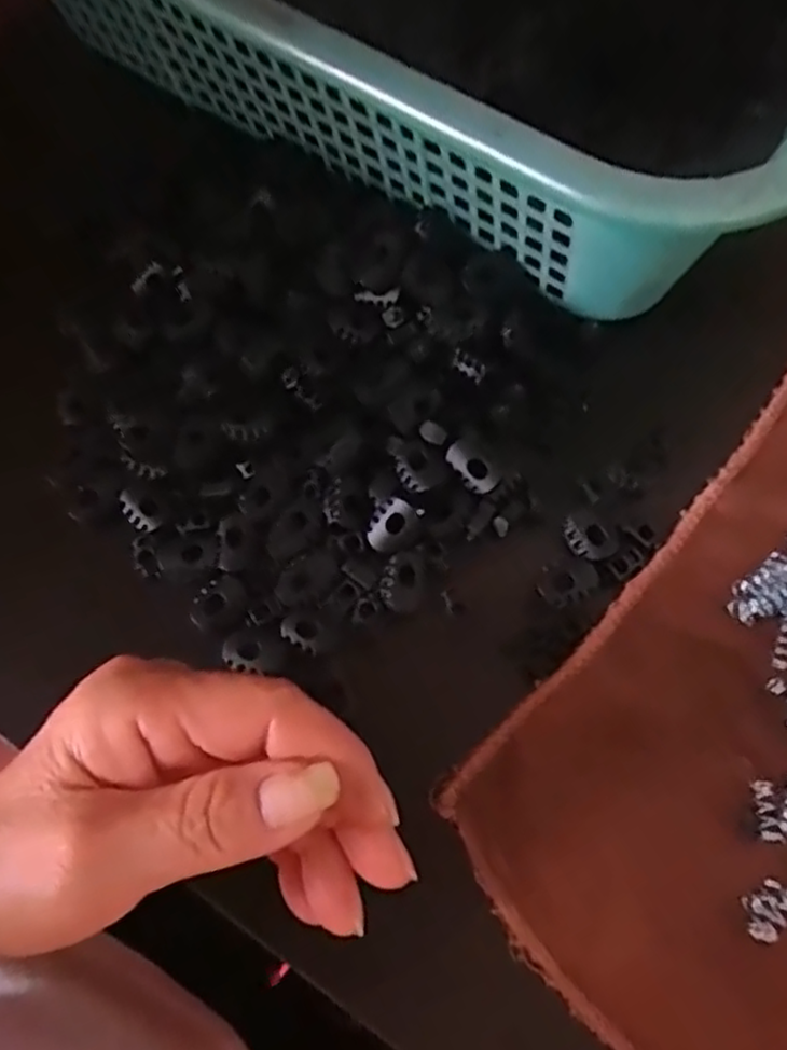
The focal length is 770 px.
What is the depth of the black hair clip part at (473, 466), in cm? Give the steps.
Opposite edges: (450, 445), (493, 489)
True span ≈ 2.2 cm
Span in pixels = √((493 − 450)² + (489 − 445)²) = 62 px
Distance = focal length × true span ÷ span in pixels = 770 × 2.2 ÷ 62 = 27.3 cm
